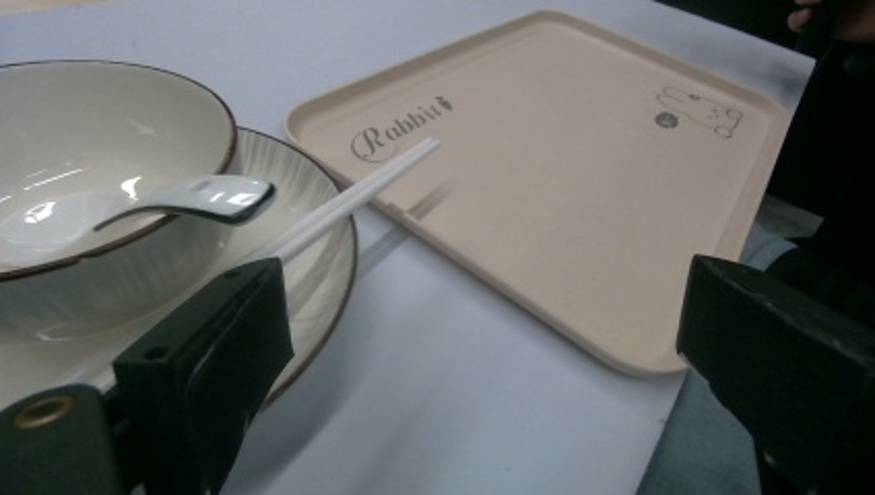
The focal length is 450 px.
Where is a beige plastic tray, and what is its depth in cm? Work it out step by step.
Location: (593, 178)
Opposite edges: (371, 78), (737, 255)
Apparent size = √((737 − 371)² + (255 − 78)²) = 407 px
Real size ≈ 26.8 cm
Distance = focal length × real size ÷ apparent size = 450 × 26.8 ÷ 407 = 29.6 cm
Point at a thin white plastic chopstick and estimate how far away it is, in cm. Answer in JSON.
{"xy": [391, 170], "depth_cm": 21.6}
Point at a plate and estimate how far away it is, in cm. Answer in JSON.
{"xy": [40, 366], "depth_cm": 16.0}
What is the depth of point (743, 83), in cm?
46.1
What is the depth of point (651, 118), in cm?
37.3
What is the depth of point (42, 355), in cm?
16.1
